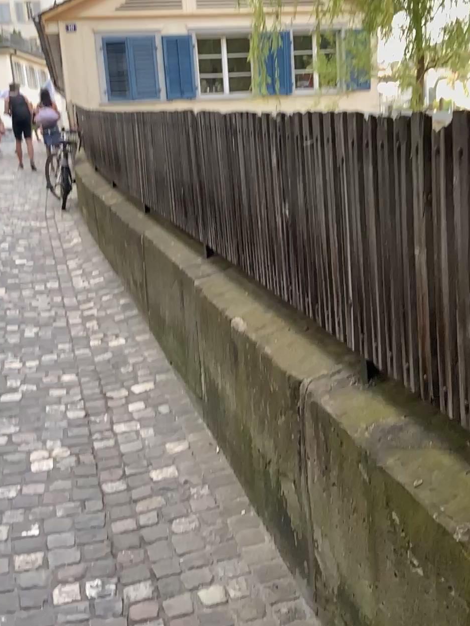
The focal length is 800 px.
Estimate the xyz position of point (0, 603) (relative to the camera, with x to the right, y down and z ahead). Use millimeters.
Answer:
(-696, 864, 2391)

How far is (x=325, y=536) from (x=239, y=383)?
80 centimetres

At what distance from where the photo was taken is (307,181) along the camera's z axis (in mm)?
2170

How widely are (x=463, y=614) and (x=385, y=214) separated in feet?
2.68

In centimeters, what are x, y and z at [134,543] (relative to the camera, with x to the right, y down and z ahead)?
(-34, 78, 268)

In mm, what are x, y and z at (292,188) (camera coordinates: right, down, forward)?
(164, -357, 2297)

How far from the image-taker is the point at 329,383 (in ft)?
6.72

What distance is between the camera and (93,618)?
2.32 m

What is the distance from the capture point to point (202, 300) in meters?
3.31

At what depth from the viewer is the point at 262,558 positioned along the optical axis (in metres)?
2.52

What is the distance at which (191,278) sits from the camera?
3593mm

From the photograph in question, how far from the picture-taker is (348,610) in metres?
1.96

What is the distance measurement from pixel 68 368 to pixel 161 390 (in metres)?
0.69

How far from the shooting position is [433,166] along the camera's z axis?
1469mm

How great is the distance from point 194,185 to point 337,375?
5.64 ft

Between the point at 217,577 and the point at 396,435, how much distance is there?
3.37 feet

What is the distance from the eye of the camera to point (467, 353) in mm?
1434
